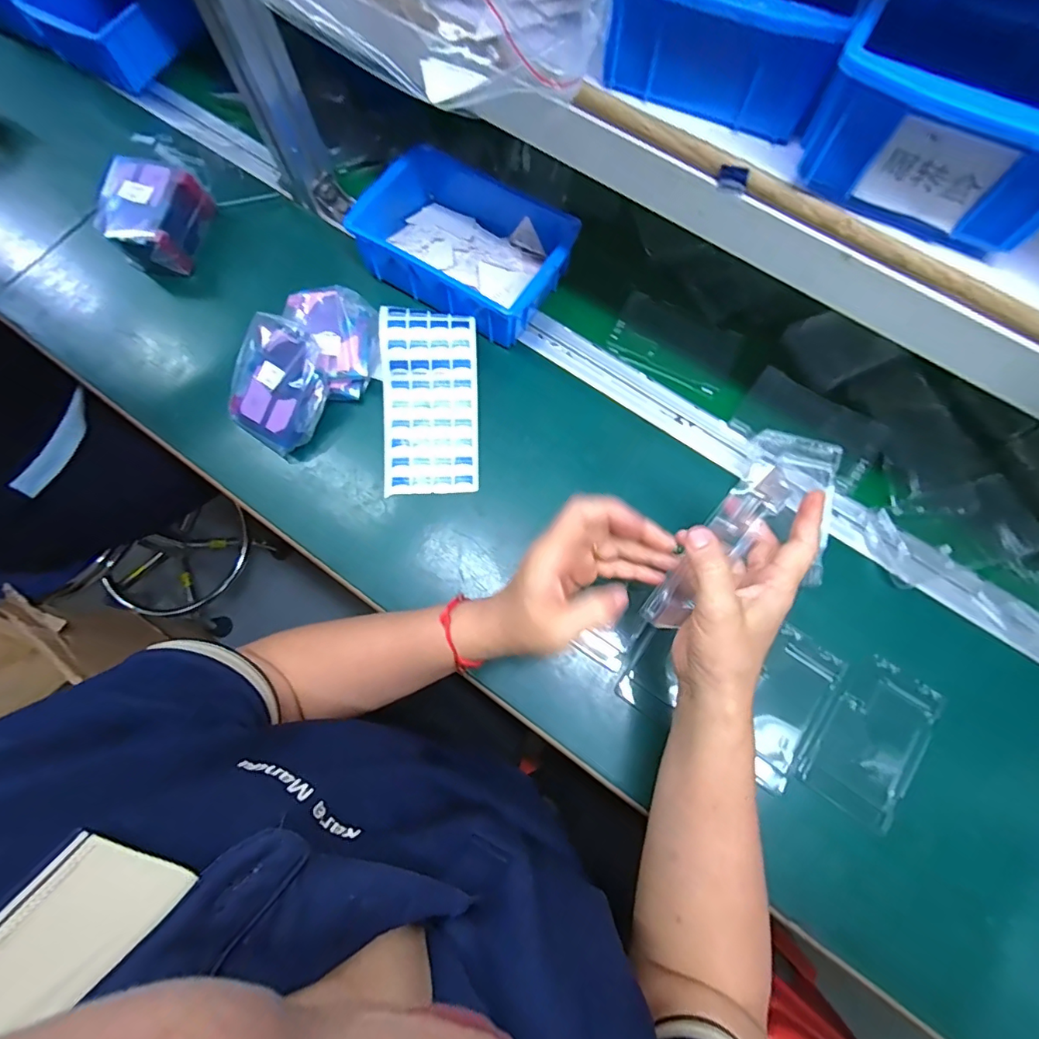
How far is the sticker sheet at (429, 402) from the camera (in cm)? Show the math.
Endpoints: (426, 311), (431, 494)
Physical size ≈ 17.7 cm
Size in the image = √((431 − 426)² + (494 − 311)²) = 183 px
Focal length ≈ 510 px
Depth = focal length × physical size ÷ size in the image = 510 × 17.7 ÷ 183 = 49.3 cm
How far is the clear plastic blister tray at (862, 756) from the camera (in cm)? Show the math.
Endpoints: (909, 674), (837, 807)
Physical size ≈ 12.6 cm
Size in the image = √((909 − 837)² + (807 − 674)²) = 151 px
Depth = focal length × physical size ÷ size in the image = 510 × 12.6 ÷ 151 = 42.6 cm
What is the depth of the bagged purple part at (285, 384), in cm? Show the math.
Endpoints: (282, 316), (282, 457)
Physical size ≈ 13.6 cm
Size in the image = 457 − 316 = 141 px
Depth = focal length × physical size ÷ size in the image = 510 × 13.6 ÷ 141 = 49.2 cm
